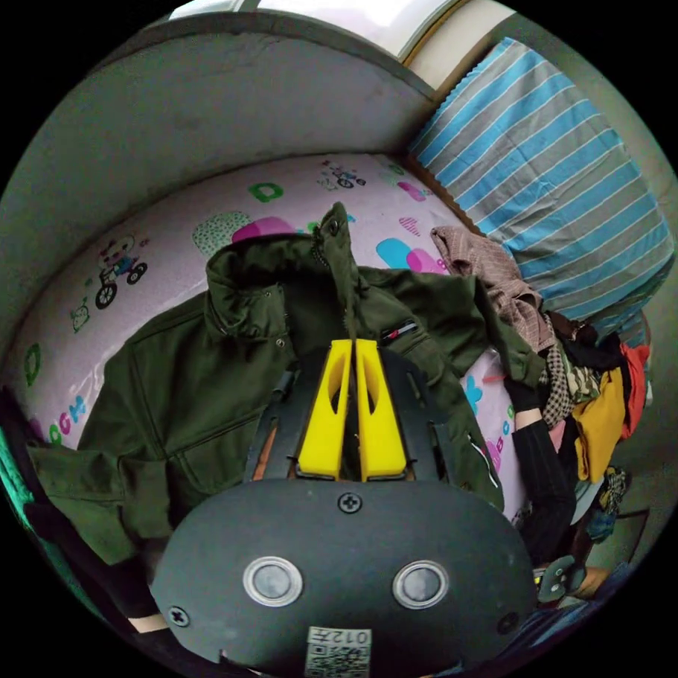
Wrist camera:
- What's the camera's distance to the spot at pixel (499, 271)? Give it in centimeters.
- 58.7cm
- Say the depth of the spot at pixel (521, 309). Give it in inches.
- 20.2in
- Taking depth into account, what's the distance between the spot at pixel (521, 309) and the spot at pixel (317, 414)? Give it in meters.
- 0.745m
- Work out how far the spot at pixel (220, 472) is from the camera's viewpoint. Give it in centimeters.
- 20.8cm
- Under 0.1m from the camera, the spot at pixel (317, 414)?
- yes
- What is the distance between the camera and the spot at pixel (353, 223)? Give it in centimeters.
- 46.3cm
